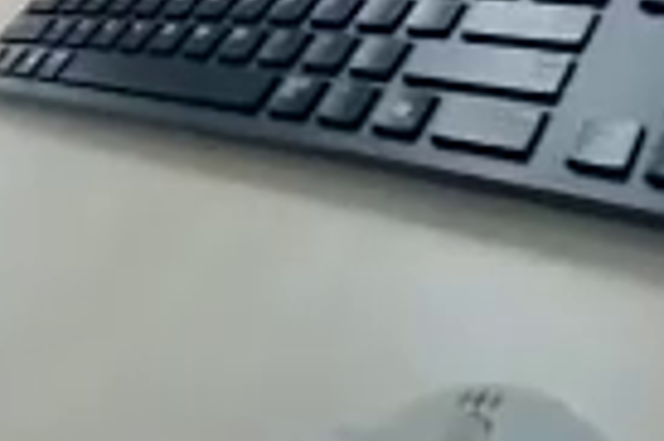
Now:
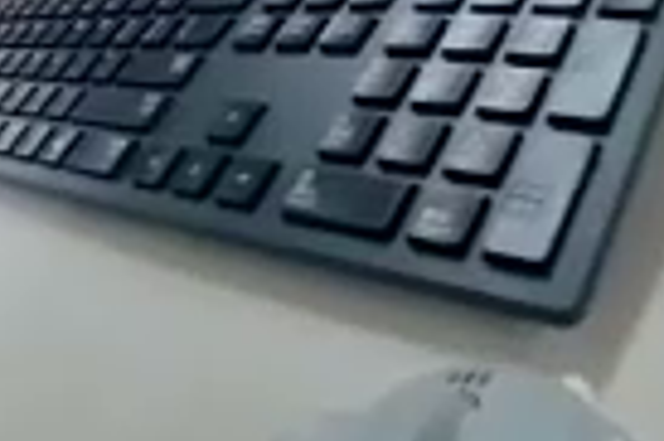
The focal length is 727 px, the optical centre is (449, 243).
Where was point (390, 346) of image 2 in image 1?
out of view
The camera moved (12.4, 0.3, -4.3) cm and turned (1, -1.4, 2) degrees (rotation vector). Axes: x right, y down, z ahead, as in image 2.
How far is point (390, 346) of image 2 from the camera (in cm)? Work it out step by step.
In image 1: out of view, so can't triangulate
Depth by eye: about 16.2 cm
